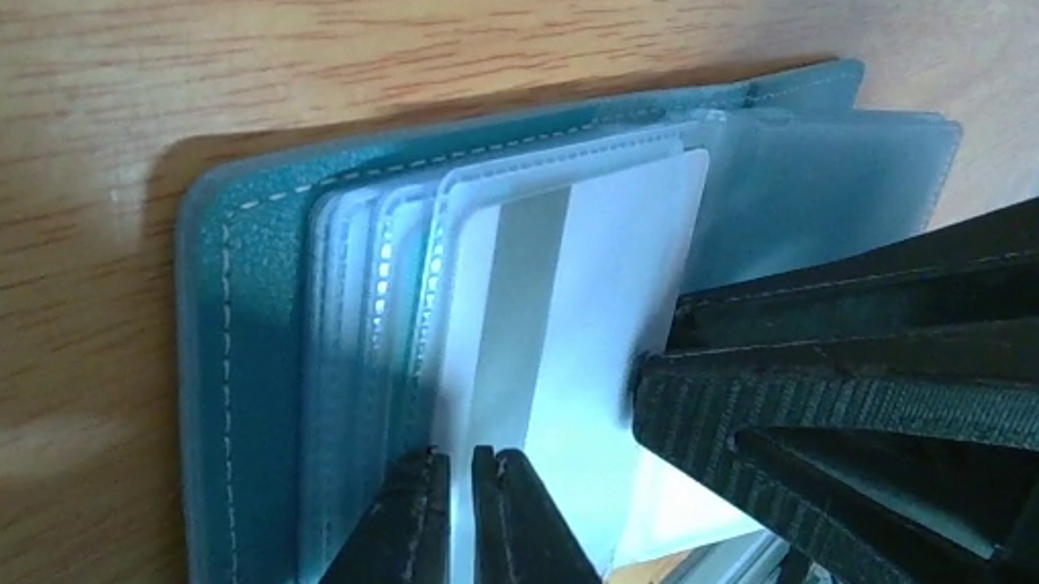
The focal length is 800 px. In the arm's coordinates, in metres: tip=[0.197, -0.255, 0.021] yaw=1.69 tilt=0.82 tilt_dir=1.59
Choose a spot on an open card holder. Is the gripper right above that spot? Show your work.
Open card holder: at (250, 339)
Going straight down, the gripper lands at: (458, 490)
Offset right in the picture ≈ -0.018 m
Offset up in the picture ≈ 0.028 m
Picture right, in the arm's axes = (cos(yaw), sin(yaw)) = (cos(1.69), sin(1.69)) = (-0.119, 0.993)
Picture up, in the arm's axes = (-sin(yaw), cos(yaw)) = (-0.993, -0.119)
Move = offset right × picture right + offset up × picture up = -0.018 × (-0.119, 0.993) + 0.028 × (-0.993, -0.119) = (-0.026, -0.021) m
Target = tip + move = (0.197, -0.255) + (-0.026, -0.021) = (0.171, -0.276) m
Length of the move = √((-0.026)² + (-0.021)²) = 0.033 m
Lined up (within 0.02 m)? 0.033 ≥ 0.02, so no
